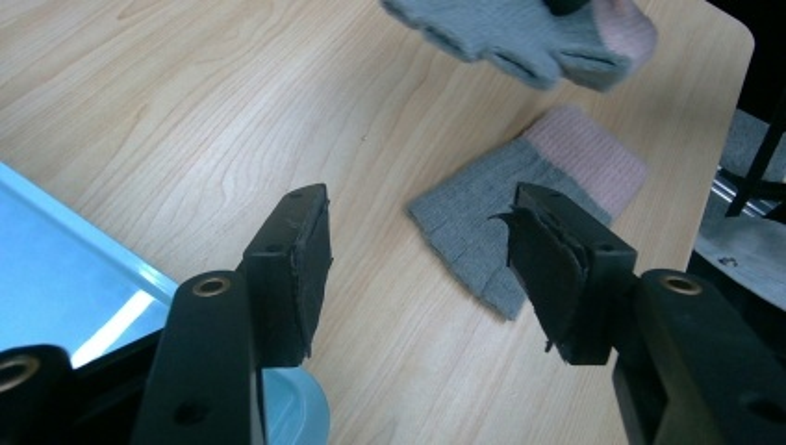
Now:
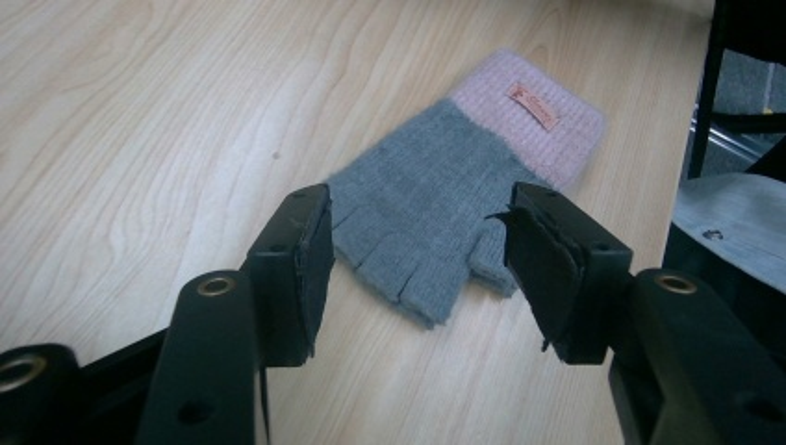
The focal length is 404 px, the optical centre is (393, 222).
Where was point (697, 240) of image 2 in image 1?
[714, 264]
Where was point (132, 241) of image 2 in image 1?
[241, 189]
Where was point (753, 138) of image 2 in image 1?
[769, 203]
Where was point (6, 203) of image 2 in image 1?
[145, 144]
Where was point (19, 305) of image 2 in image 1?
[148, 226]
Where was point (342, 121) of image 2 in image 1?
[420, 118]
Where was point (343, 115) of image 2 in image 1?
[421, 114]
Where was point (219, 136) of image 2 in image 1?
[318, 115]
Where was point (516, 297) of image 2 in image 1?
hidden
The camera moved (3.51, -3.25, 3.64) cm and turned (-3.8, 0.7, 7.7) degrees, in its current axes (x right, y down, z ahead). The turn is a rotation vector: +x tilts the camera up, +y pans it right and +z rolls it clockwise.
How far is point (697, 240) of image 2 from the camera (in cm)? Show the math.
In image 1: (714, 264)
Lens distortion: small
Without the rotation = (714, 264) rotated by (3.8, -0.7, -7.7) degrees = (707, 194)
Parallax in y = 194 - 240 = -46 px
Pixels from centre = 194 - 222 = -28 px
Depth = (focal length * move down - pixels from centre * move ahead) / parallax = (404 * (-3.25) - (-28) * 3.64) / (-46) = (-1313 - (-101.92)) / (-46) = -1211.08 / (-46) = 26.3 cm
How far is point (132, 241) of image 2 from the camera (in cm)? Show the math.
In image 1: (241, 189)
Lens distortion: small
Without the rotation = (241, 189) rotated by (3.8, -0.7, -7.7) degrees = (230, 183)
Parallax in x = 230 - 132 = 98 px
Pixels from centre = 230 - 393 = -163 px
Depth = (focal length * move right - pixels from centre * move ahead) / parallax = (404 * 3.51 - (-163) * 3.64) / 98 = (1418.04 - (-593.32)) / 98 = 2011.36 / 98 = 20.5 cm
